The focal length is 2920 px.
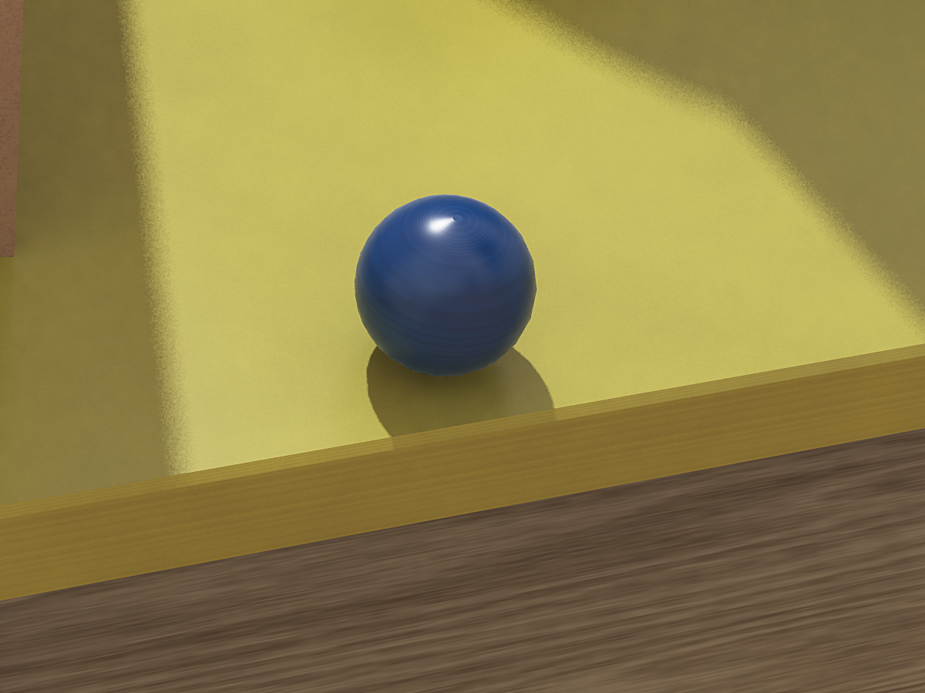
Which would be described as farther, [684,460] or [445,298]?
[684,460]

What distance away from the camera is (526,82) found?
2.382ft

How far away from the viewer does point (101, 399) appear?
62.9cm

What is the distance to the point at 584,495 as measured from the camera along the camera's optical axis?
6.290 feet

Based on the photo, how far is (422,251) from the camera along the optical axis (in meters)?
0.622

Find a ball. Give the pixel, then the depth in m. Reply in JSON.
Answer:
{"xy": [445, 285], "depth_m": 0.620}

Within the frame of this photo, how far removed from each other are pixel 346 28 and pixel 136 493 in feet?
0.547

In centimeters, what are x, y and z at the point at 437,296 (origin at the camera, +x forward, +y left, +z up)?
(62.0, 0.5, 1.1)

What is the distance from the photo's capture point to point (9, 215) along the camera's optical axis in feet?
2.125

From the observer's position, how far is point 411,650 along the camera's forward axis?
1804 millimetres

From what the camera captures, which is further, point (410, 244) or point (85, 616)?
point (85, 616)

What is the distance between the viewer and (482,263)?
24.49 inches

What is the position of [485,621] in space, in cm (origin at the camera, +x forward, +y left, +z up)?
(182.9, -1.4, -17.2)

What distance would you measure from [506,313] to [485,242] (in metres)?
0.016

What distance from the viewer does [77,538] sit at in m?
0.616

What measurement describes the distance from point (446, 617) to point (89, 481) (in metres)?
1.225

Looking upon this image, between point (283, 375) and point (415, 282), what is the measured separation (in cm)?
4.1

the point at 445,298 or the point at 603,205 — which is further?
the point at 603,205
